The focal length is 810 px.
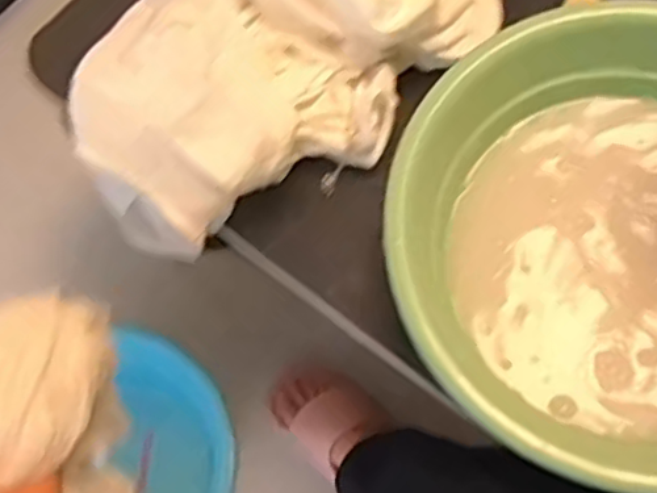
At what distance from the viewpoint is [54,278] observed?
1.532 m

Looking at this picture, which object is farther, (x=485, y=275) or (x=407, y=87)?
(x=407, y=87)

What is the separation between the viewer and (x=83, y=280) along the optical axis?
148.5 centimetres

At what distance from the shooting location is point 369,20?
63.7 cm

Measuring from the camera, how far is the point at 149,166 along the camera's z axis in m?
0.636

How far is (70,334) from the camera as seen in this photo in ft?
1.565

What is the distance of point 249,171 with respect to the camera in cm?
62.7

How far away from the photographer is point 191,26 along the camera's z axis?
0.651 metres

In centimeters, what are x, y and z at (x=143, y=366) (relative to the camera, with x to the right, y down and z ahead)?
(-23.1, 15.3, 103.6)

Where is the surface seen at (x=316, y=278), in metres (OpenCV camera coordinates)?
(-0.009, 0.026, 0.661)

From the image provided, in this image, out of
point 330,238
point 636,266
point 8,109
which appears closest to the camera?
point 636,266

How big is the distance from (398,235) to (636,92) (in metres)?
0.235

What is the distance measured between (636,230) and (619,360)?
0.102m

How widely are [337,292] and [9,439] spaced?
0.286 meters

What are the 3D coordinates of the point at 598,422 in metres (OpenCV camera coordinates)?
(0.189, 0.123, 0.548)

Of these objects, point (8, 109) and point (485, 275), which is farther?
point (8, 109)

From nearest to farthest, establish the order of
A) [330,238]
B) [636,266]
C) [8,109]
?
1. [636,266]
2. [330,238]
3. [8,109]

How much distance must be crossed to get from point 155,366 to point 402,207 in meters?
0.580

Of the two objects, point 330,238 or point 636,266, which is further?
point 330,238

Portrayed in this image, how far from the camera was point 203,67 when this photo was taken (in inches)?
25.39

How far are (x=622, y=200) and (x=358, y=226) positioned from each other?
21.2cm

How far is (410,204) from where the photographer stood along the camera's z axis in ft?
1.857

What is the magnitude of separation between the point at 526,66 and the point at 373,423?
557 millimetres
